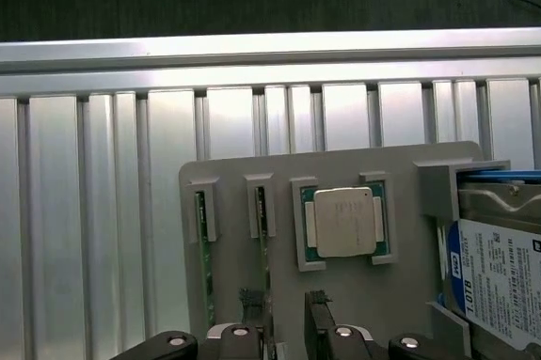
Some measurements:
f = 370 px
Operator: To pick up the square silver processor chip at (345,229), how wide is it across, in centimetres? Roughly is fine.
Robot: 4 cm
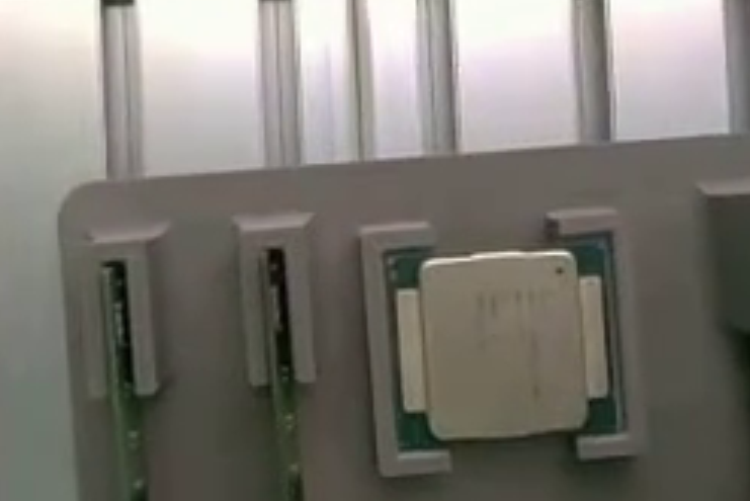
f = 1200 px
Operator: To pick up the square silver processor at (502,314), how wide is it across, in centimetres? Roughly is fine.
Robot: 4 cm
